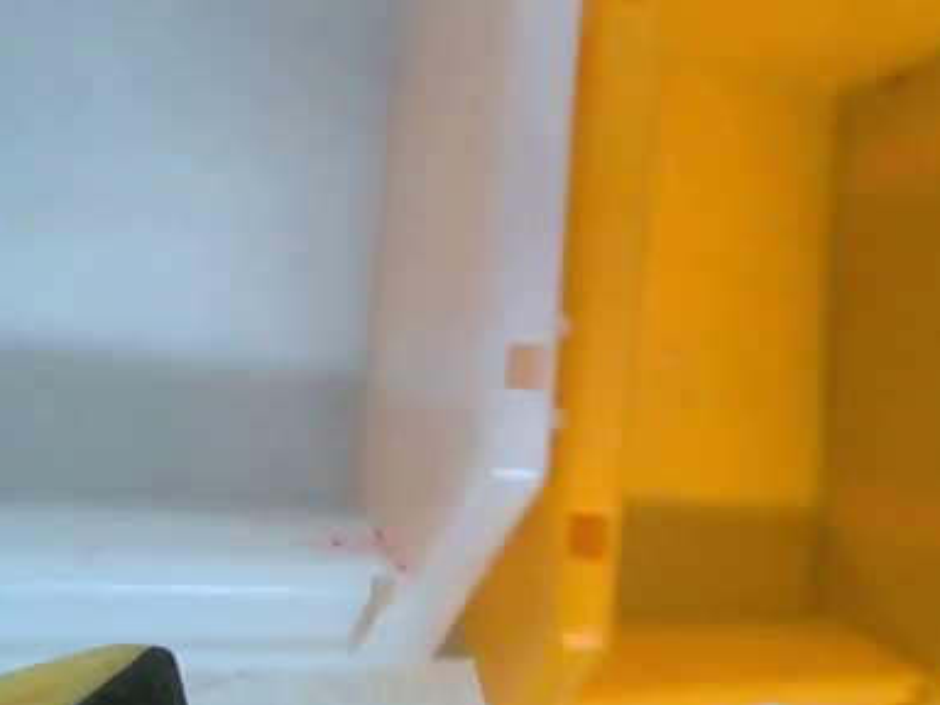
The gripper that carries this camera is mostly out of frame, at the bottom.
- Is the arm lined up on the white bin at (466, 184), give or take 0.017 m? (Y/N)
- N
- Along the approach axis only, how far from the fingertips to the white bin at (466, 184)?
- Around 0.087 m forward.
